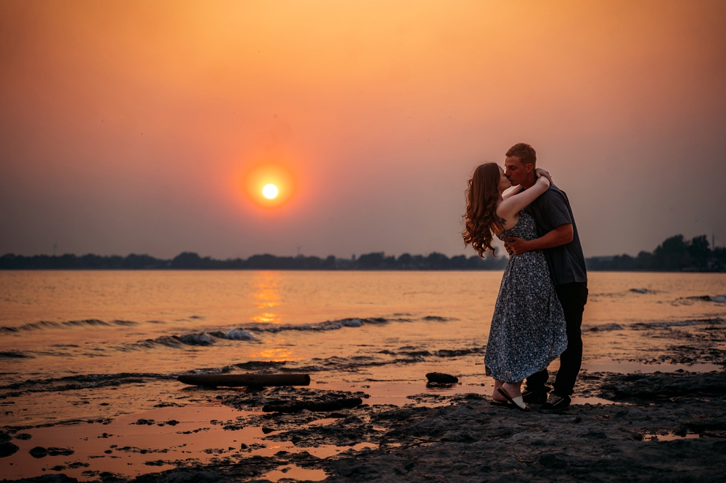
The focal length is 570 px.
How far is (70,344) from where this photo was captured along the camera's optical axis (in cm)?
1616

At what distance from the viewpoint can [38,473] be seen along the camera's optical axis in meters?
4.09

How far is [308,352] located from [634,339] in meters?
7.91

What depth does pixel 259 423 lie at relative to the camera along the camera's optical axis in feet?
17.9

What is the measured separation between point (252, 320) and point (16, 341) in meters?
9.26

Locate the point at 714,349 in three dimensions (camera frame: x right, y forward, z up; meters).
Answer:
(7.01, 11.34, -2.15)

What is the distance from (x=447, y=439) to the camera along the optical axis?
418 cm

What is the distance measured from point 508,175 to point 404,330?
14384mm

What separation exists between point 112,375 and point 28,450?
5.40 metres

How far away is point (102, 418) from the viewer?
6.18m

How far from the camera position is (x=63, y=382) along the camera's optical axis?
9312 mm

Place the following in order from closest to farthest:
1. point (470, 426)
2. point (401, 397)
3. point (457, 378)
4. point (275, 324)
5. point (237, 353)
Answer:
1. point (470, 426)
2. point (401, 397)
3. point (457, 378)
4. point (237, 353)
5. point (275, 324)

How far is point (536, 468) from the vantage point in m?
3.31

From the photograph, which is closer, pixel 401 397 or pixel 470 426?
pixel 470 426

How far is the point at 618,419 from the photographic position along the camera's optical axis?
4.59m

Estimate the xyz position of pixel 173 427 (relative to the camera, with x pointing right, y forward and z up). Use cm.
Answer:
(-185, 554, -181)

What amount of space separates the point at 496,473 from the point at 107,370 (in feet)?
31.4

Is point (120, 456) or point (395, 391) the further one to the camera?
point (395, 391)

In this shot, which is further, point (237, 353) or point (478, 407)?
point (237, 353)

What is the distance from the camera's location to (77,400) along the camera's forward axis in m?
7.49

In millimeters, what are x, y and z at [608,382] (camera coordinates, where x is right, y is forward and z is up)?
(3093, 7176, -1783)

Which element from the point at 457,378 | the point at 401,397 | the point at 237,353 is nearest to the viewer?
the point at 401,397

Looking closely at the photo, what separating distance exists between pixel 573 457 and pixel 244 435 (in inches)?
112
